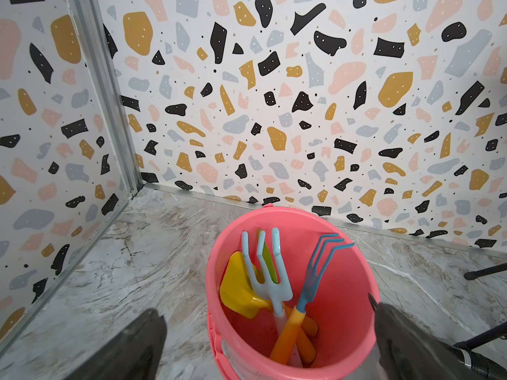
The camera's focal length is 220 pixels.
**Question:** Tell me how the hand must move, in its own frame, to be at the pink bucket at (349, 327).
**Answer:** right 10.2 cm, down 17.8 cm, forward 11.2 cm

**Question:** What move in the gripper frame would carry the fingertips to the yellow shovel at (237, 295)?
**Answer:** left 4.7 cm, down 17.0 cm, forward 15.3 cm

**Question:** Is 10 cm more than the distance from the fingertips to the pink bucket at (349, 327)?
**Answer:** no

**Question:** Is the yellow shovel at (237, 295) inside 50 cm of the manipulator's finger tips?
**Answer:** yes

